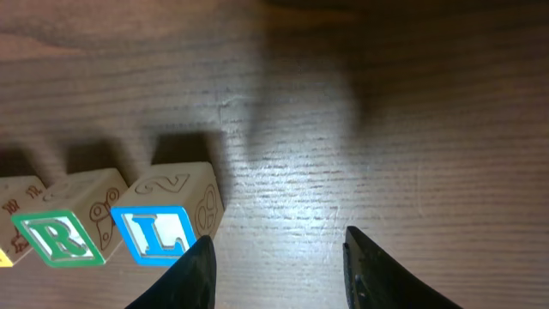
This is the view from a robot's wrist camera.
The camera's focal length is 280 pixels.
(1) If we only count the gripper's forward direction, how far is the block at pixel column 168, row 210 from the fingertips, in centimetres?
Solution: 0.7 cm
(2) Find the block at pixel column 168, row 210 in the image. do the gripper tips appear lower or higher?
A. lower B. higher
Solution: A
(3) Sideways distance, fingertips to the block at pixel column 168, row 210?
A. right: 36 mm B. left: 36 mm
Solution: B
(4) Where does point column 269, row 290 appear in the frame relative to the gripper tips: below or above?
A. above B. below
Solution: B
